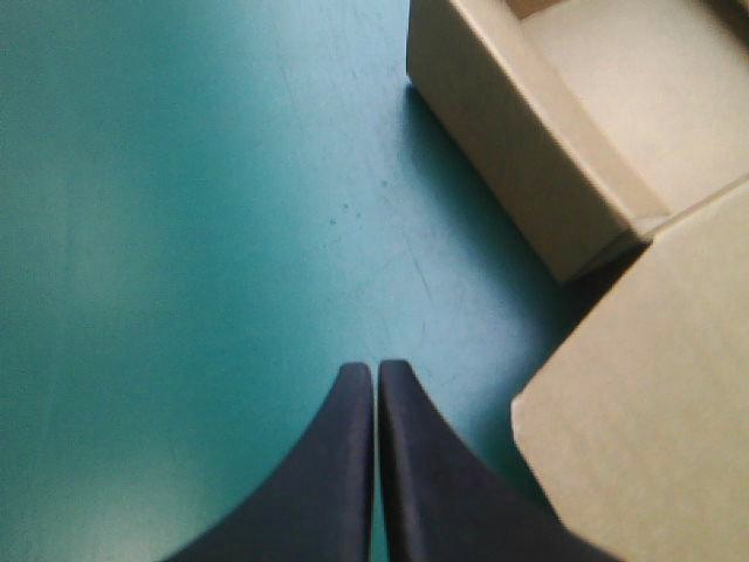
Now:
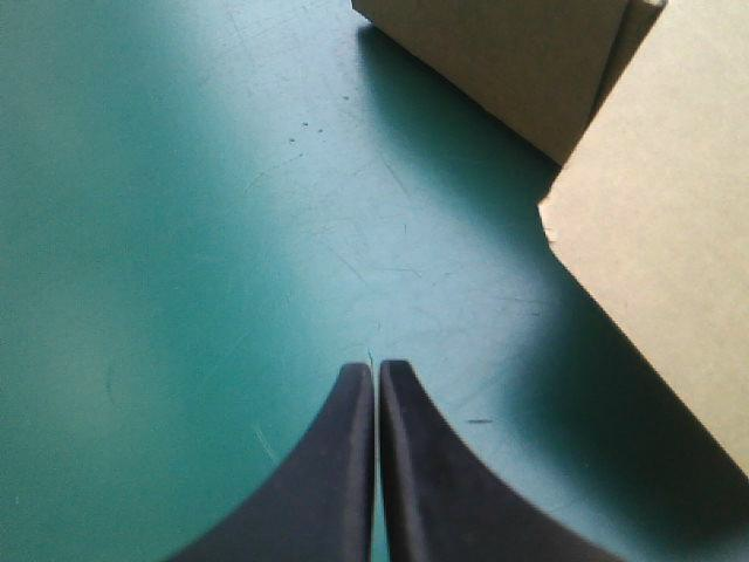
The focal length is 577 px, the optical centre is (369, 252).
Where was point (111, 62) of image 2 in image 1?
[172, 110]
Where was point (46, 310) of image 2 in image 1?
[119, 364]
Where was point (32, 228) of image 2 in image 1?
[105, 281]
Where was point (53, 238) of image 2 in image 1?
[123, 293]
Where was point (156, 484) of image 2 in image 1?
hidden
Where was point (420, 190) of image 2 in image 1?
[440, 291]
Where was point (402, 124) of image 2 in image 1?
[431, 220]
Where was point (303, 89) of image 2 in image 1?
[346, 168]
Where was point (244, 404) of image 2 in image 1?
hidden
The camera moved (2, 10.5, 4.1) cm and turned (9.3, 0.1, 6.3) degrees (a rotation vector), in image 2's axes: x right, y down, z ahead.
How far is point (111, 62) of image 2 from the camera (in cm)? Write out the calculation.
In image 1: (172, 110)
Lens distortion: small
With the camera's turn undone = (172, 110) rotated by (-9.3, -0.1, -6.3) degrees = (166, 228)
Parallax in y = 228 − 62 = 166 px
Pixels from centre = 228 − 252 = -24 px
Depth = (focal length × move down − pixels from centre × move ahead) / parallax = (577 × 10.5 − (-24) × 4.1) / 166 = (6058.5 − (-98.4)) / 166 = 6156.9 / 166 = 37.1 cm
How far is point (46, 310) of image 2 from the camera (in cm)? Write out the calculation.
In image 1: (119, 364)
Lens distortion: small
With the camera's turn undone = (119, 364) rotated by (-9.3, -0.1, -6.3) degrees = (125, 494)
Parallax in y = 494 − 310 = 184 px
Pixels from centre = 494 − 252 = 242 px
Depth = (focal length × move down − pixels from centre × move ahead) / parallax = (577 × 10.5 − 242 × 4.1) / 184 = (6058.5 − 992.2) / 184 = 5066.3 / 184 = 27.5 cm
